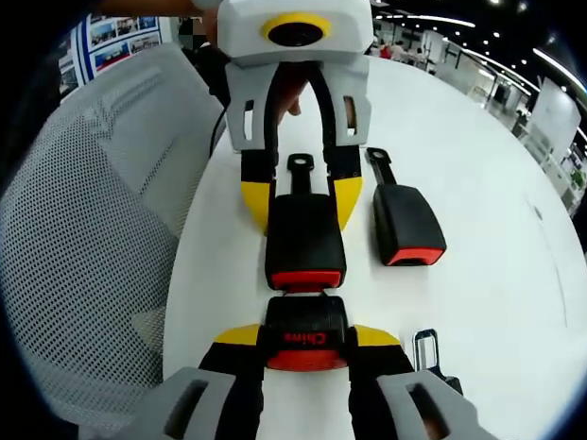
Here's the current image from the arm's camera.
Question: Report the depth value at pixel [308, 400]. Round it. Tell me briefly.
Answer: About 10 cm.

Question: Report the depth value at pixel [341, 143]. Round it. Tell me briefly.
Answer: About 14 cm.

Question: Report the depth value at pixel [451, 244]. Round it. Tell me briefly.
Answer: About 16 cm.

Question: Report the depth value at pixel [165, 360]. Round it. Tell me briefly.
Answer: About 11 cm.

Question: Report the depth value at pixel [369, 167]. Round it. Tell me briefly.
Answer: About 23 cm.

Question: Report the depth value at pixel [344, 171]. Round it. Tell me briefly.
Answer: About 15 cm.

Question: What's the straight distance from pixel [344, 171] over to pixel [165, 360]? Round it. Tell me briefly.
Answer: Estimated: 21 cm.

